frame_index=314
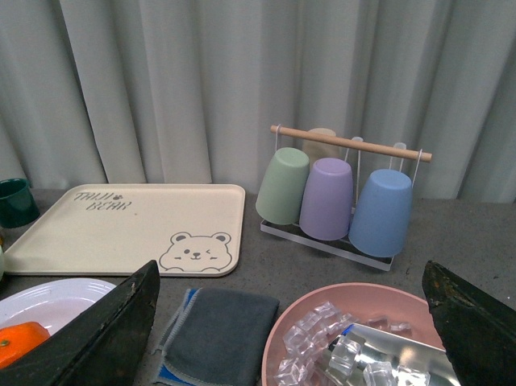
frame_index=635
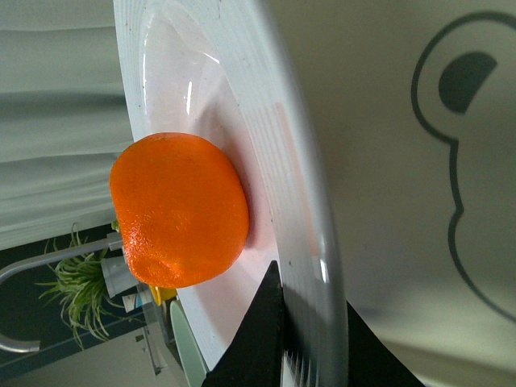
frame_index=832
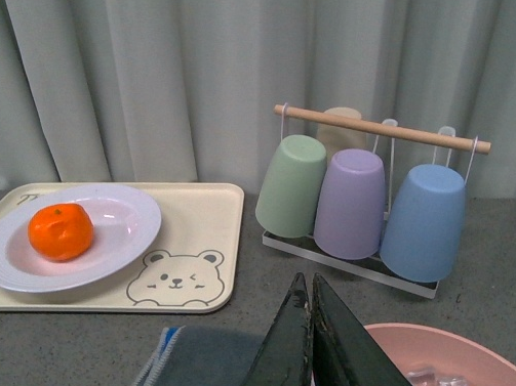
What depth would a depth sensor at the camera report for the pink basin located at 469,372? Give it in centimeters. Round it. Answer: 30
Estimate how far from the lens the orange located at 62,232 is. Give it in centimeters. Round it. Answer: 51
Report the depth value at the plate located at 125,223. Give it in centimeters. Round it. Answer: 59
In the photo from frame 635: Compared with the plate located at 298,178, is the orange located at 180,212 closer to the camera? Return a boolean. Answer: False
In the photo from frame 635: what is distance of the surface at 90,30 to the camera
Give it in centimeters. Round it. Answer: 24
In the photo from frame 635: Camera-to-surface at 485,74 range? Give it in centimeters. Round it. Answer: 7
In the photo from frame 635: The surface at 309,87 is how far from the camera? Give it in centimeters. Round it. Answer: 13
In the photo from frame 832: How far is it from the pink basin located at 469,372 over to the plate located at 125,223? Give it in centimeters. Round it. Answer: 47
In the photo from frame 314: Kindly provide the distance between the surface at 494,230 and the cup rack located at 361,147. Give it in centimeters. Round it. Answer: 33
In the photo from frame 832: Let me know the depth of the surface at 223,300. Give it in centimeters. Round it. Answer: 46
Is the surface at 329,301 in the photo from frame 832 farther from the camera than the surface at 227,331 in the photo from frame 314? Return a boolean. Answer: False
